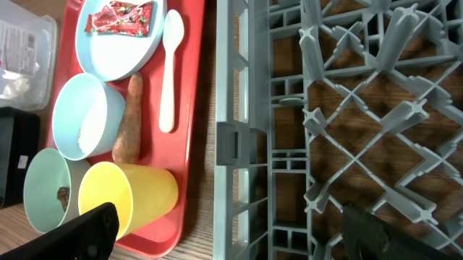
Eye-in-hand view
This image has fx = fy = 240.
Query: Figure out whether the bowl at <90, 104> lies left or right of the hand.
Result: left
Query: Which direction along each gripper axis, and how far, to get the fingertips on the red tray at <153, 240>? Report lengths in inches. Number only. Use signs: + is left and down and forward.
Result: +3.8, +7.0, +5.4
Query: How far into the scene is the bowl at <90, 104>, counting from the camera? Report lengths in inches. Number only.
Result: 13.9
